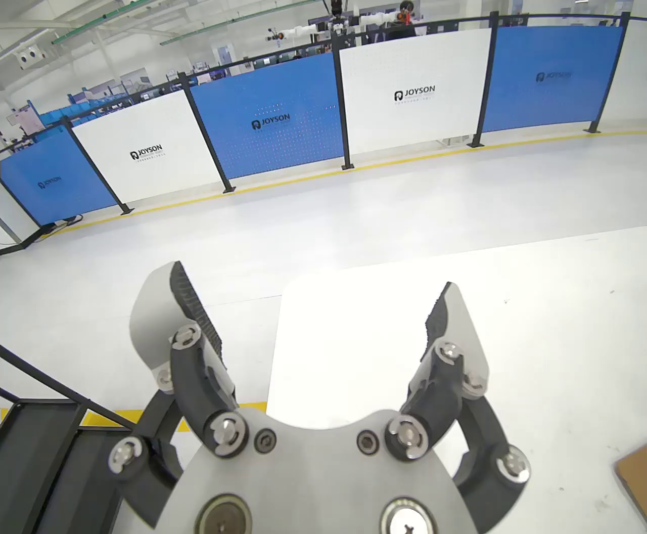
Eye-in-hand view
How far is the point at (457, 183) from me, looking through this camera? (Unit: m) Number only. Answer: 1.991
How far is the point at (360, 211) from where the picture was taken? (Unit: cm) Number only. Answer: 195.5
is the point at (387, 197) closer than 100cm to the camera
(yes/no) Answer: no
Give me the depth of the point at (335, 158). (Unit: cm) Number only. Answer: 245.8
